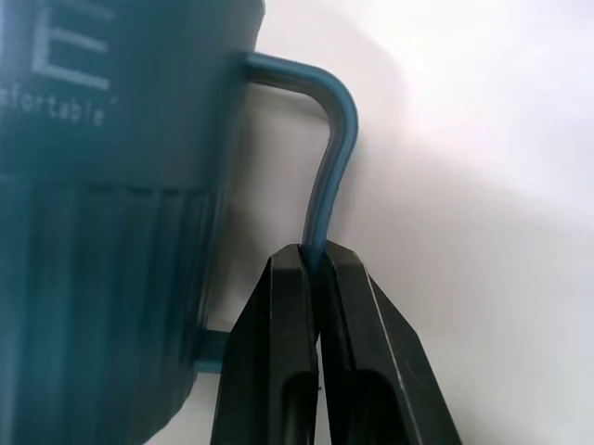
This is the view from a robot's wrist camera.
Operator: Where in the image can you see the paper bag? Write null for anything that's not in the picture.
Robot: null
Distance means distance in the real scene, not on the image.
Operator: How far off is the spot at pixel <135, 417> from the spot at pixel <375, 298>?
Robot: Somewhere around 2.0 inches.
Operator: distance between the spot at pixel <418, 196> and the spot at pixel <244, 86>?
Robot: approx 2.2 inches
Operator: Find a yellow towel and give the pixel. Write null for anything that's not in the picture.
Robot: null
